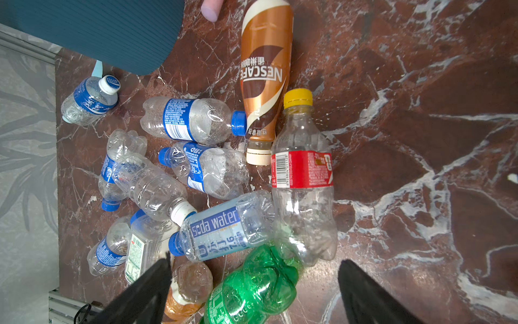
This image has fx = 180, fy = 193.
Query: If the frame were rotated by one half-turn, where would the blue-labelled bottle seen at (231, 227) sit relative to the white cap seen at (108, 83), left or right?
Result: Left.
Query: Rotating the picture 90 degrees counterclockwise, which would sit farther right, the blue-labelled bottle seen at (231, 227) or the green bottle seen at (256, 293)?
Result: The green bottle.
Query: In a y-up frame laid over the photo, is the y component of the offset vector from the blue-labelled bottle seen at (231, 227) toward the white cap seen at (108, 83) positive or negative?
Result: Positive.
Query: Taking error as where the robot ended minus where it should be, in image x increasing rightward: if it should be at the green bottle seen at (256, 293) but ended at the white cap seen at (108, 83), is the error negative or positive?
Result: Negative.
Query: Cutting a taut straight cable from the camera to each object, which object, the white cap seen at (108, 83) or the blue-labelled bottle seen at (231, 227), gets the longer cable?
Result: The white cap.
